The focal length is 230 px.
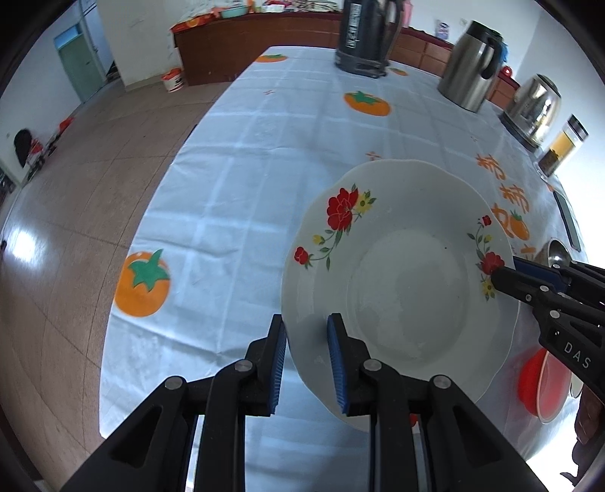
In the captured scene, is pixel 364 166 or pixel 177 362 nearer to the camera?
pixel 364 166

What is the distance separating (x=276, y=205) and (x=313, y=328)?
0.167m

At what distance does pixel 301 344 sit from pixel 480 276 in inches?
5.76

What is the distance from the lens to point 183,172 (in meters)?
0.276

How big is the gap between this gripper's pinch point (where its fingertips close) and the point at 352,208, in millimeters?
74

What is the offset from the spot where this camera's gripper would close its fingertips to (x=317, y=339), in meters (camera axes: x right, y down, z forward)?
(0.007, 0.008, -0.008)

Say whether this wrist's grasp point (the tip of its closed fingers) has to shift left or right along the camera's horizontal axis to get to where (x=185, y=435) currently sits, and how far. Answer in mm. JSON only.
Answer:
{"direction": "left", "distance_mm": 39}

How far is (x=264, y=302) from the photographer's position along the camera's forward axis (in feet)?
0.703

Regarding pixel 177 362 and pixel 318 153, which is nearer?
pixel 177 362

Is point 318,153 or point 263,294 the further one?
point 318,153

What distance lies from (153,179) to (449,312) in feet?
5.981

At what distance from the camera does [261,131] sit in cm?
30.5

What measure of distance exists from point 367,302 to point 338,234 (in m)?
0.049

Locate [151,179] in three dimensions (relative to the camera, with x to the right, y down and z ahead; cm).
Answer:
(-112.2, -59.0, 135.3)

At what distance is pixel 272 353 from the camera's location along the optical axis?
8.8 centimetres

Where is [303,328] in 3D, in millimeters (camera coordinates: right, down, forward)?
(-1, 36, 120)

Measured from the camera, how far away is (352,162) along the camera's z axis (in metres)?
0.282

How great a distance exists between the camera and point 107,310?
3.284 feet

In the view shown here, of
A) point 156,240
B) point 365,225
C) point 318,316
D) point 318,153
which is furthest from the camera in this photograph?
point 318,153

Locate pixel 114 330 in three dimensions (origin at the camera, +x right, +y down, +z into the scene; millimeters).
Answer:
(-224, 82, 194)

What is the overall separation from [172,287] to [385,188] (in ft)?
0.725

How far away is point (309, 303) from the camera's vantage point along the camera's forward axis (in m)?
0.126

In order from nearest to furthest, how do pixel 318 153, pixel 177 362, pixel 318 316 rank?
pixel 318 316 → pixel 177 362 → pixel 318 153

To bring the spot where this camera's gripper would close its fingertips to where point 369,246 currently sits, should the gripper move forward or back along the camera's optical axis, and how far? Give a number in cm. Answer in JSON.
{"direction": "forward", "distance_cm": 2.3}

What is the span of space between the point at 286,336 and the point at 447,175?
0.512ft

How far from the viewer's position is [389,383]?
6.7 cm

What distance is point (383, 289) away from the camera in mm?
150
